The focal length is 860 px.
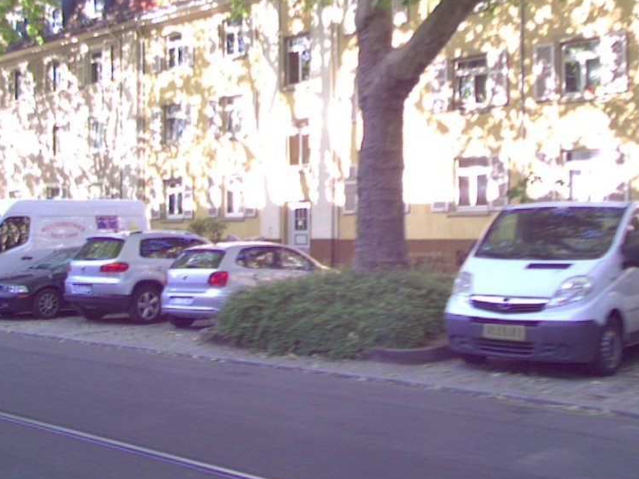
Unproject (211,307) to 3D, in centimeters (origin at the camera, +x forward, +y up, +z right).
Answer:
(1377, -105, -174)

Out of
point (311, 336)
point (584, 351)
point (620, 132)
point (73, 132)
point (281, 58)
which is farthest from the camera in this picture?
point (73, 132)

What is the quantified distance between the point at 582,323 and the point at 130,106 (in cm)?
2929

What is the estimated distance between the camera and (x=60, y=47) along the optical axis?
3811 centimetres

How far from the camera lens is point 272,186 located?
3038 cm

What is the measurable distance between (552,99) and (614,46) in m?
2.10

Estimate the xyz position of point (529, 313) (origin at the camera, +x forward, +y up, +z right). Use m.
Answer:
(9.27, -0.78, 2.25)

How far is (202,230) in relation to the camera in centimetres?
2917

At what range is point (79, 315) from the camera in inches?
638

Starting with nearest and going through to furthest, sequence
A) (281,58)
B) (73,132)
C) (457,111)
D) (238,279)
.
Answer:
(238,279), (457,111), (281,58), (73,132)

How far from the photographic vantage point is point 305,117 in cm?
2938

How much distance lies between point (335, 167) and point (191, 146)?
741 centimetres

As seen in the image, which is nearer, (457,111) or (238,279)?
(238,279)

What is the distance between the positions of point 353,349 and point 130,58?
27610 millimetres

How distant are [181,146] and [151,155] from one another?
1662 mm

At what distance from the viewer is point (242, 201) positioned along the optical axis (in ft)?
105

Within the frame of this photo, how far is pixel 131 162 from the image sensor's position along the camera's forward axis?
3545 centimetres

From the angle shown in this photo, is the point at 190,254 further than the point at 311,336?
Yes

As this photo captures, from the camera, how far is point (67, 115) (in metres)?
38.7

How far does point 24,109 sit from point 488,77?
2514 centimetres

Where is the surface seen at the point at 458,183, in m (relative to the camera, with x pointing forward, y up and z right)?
(25.72, 1.63, 4.16)

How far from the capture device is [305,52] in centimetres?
2960

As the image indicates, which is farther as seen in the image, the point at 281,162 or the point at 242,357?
the point at 281,162
